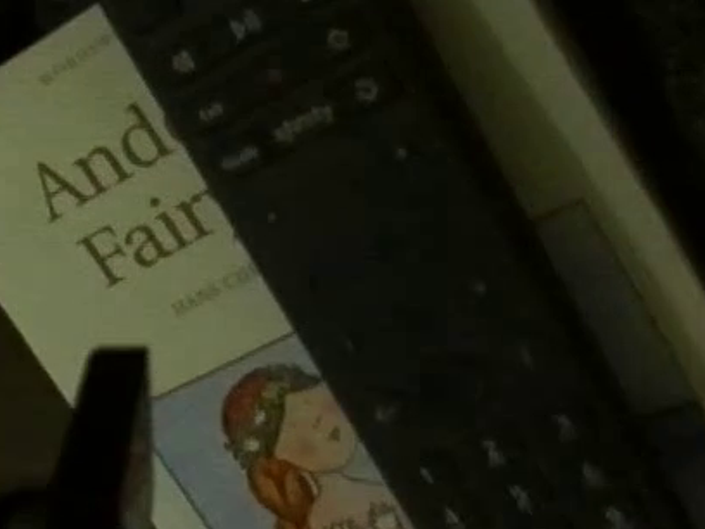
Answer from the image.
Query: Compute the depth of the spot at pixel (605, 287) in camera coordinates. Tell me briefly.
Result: 22.3 cm.
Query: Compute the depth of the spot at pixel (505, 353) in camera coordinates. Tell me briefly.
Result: 21.4 cm.
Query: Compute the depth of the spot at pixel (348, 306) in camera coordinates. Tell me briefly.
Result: 21.6 cm.
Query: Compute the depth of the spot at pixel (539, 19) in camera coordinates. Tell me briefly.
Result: 20.5 cm.
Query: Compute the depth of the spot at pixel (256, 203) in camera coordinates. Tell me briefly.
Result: 21.2 cm.
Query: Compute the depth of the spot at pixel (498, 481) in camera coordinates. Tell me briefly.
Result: 22.3 cm.
